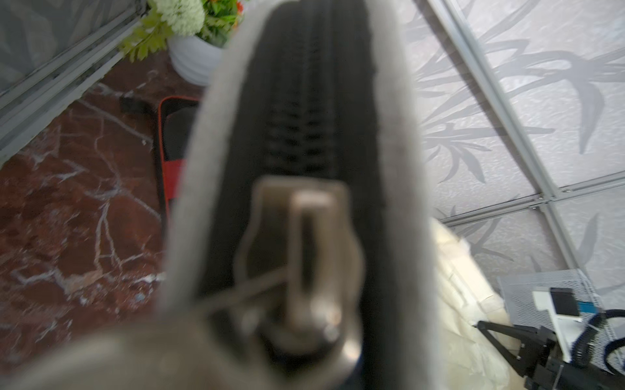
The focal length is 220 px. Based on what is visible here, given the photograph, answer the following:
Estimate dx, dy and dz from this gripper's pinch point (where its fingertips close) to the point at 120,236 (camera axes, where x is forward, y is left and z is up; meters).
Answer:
(0.215, 0.272, -0.007)

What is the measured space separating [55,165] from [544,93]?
93.4cm

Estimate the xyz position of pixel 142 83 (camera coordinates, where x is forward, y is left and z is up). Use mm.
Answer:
(398, 308, 190)

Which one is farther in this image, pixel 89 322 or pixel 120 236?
pixel 120 236

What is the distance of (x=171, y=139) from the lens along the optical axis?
365 mm

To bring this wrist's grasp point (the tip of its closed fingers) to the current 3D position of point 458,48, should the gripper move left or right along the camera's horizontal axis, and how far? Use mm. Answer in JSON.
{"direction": "right", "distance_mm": 306}

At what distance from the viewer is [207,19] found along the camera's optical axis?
0.35 meters

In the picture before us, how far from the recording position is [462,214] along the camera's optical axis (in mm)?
933

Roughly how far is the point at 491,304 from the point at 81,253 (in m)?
0.64

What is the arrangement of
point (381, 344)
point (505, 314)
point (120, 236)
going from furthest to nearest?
point (505, 314), point (120, 236), point (381, 344)

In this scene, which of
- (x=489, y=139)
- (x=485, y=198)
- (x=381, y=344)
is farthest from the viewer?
(x=485, y=198)

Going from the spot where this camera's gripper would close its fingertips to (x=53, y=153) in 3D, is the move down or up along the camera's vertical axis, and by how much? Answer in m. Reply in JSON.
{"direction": "up", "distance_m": 0.102}

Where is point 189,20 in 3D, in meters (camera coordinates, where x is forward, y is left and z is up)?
(0.325, 0.181, 0.242)

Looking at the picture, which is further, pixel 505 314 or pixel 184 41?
pixel 505 314

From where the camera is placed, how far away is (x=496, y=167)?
70.6 centimetres

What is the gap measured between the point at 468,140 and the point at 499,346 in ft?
1.64

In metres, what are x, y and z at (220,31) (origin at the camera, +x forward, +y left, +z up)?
(0.377, 0.157, 0.263)

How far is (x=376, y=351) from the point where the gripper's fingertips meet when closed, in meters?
0.04

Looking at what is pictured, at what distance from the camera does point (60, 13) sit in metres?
0.34

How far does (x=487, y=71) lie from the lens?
0.48 metres

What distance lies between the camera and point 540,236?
728 millimetres

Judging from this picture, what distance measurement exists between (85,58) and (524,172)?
3.687ft

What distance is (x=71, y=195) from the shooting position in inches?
11.55

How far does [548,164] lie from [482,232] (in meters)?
0.31

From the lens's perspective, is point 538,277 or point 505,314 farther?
point 538,277

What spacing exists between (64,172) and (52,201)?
0.04m

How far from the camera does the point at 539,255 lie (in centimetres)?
71.1
